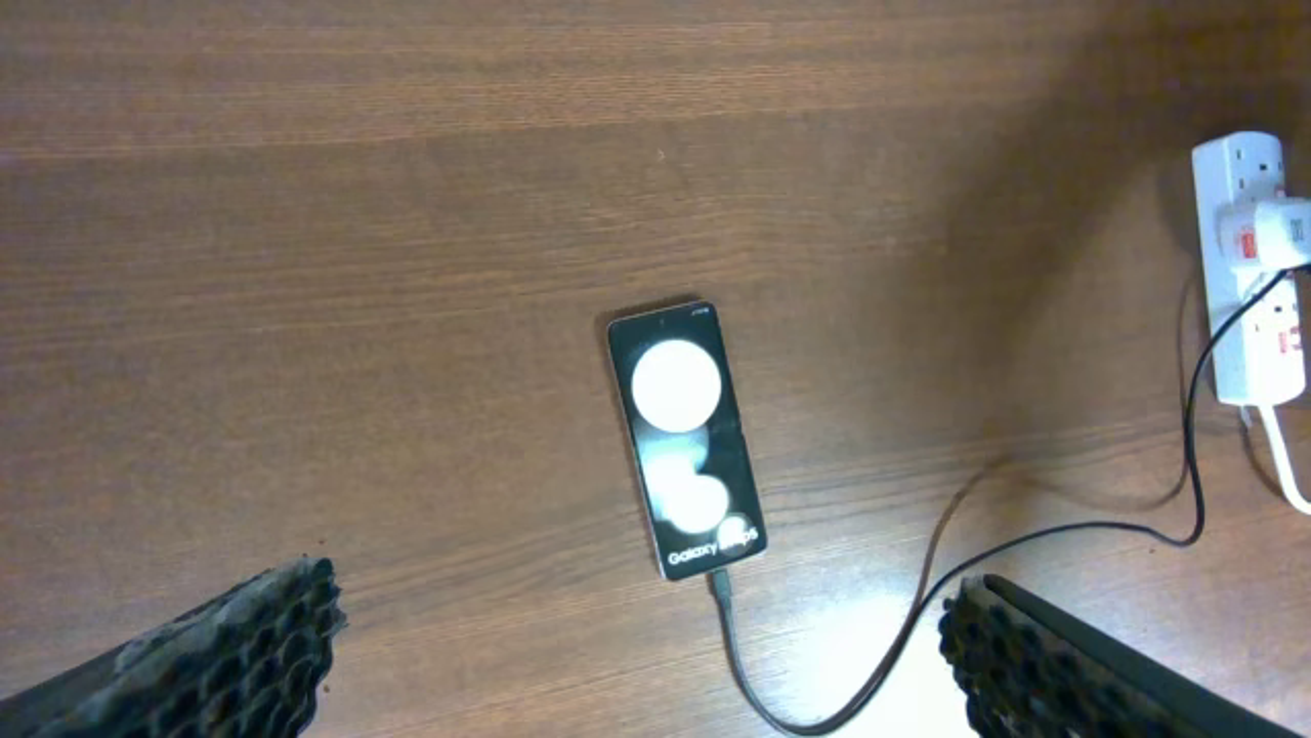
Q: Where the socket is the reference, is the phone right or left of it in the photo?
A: Left
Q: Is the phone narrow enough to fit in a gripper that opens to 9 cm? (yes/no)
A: Yes
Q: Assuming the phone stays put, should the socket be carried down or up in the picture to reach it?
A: Down
